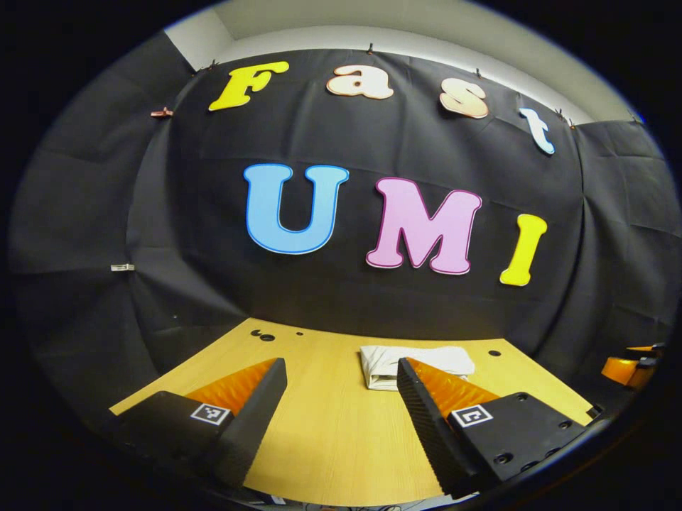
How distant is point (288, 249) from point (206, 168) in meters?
0.49

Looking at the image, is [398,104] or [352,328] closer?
[398,104]

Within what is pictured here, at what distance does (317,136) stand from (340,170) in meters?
0.17

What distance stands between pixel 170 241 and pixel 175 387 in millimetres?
633

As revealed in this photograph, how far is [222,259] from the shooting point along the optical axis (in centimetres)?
76.6

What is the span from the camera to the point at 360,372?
0.56m

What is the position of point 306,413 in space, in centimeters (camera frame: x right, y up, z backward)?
(-7.4, -37.6, -36.4)

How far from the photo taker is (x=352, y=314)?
78.1 centimetres

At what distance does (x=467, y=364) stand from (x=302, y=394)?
516 millimetres

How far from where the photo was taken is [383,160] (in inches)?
25.57

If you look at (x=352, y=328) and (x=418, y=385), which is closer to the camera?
(x=418, y=385)

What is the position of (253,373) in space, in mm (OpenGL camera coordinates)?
(-55, -83, -116)

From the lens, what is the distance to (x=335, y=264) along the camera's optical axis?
729 millimetres

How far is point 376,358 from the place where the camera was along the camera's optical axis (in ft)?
2.00

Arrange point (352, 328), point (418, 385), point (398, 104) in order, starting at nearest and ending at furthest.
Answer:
1. point (418, 385)
2. point (398, 104)
3. point (352, 328)

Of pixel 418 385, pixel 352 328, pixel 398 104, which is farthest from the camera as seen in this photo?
pixel 352 328

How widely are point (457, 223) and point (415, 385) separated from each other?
67.4 centimetres

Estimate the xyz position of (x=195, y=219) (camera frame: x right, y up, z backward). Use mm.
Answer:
(-561, 159, -735)

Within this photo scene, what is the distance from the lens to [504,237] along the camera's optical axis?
0.65 meters

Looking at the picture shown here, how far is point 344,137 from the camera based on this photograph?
0.65m

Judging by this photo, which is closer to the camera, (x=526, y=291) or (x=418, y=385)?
(x=418, y=385)

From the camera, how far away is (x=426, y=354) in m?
0.64

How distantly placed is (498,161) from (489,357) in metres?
0.81
